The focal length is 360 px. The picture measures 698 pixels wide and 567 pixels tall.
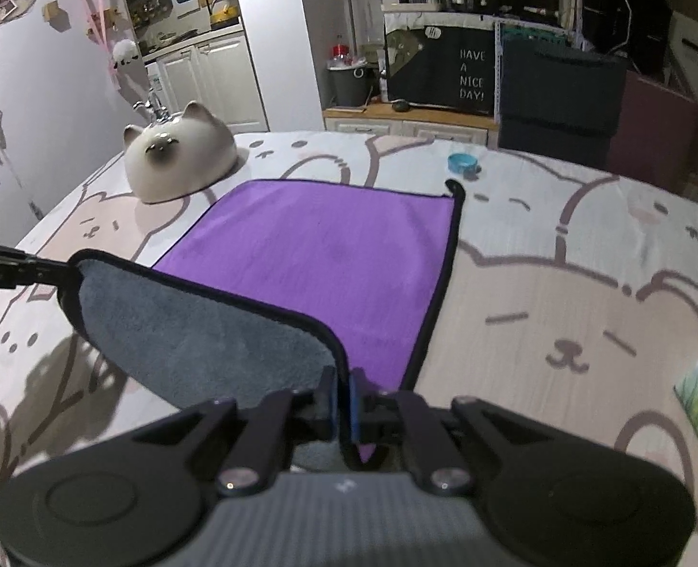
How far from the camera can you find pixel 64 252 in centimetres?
42.9

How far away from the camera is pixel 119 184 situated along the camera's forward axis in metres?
0.56

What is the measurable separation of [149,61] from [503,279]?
3.10 meters

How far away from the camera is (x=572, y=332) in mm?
239

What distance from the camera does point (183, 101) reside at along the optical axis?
2.35m

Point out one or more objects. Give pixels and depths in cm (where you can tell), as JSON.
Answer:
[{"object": "white ceramic cat-shaped bowl", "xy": [182, 159], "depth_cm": 43.1}, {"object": "small blue ring", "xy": [463, 163]}]

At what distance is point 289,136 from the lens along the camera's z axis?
551 mm

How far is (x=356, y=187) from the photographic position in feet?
1.33

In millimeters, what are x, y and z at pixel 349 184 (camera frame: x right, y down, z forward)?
(1, -119, 418)

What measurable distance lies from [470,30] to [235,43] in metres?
1.46

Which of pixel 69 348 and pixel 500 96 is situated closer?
pixel 69 348

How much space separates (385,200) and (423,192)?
0.154ft

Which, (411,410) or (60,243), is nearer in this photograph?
(411,410)

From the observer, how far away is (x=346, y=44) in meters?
2.01

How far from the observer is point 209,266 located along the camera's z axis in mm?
338

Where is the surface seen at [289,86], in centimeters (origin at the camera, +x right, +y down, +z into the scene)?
(-37.2, -124.9, 199.4)

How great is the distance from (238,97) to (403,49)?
3.963 feet

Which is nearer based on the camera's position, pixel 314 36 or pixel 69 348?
pixel 69 348
